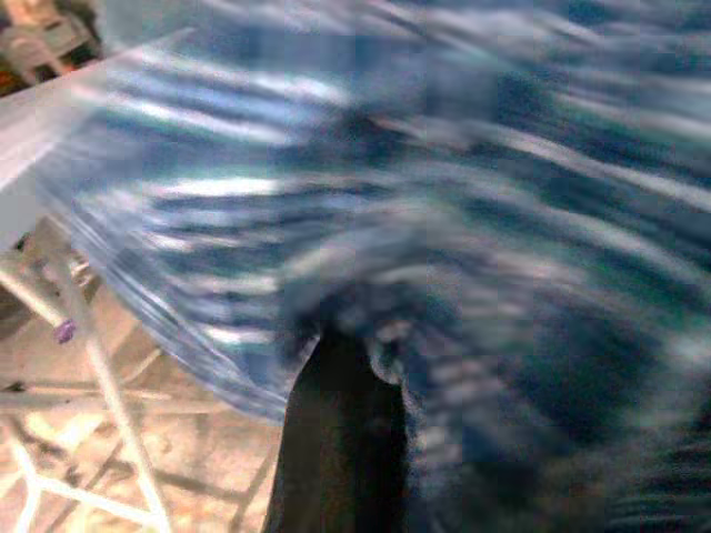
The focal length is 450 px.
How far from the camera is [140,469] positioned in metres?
0.72

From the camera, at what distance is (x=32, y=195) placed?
0.42 m

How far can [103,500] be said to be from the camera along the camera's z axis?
2.592 feet

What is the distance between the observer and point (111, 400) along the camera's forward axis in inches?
27.22

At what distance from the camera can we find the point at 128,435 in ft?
2.33

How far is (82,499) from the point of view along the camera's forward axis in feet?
2.61
